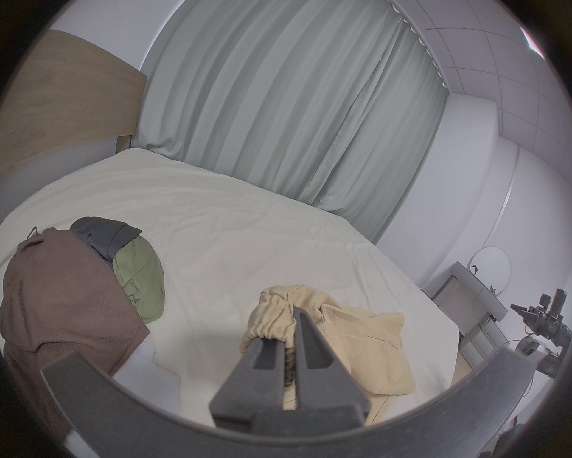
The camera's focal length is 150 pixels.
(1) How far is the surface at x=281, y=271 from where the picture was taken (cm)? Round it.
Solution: The depth is 41 cm.
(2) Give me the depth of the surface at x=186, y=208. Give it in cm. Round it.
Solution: About 45 cm.
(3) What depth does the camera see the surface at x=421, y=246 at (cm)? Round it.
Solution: The camera is 156 cm from the surface at x=421, y=246.
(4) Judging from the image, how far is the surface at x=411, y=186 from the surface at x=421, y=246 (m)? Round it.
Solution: approx 0.79 m
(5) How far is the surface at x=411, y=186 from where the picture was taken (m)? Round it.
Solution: Close to 1.66 m.
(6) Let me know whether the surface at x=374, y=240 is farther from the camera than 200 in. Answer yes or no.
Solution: no
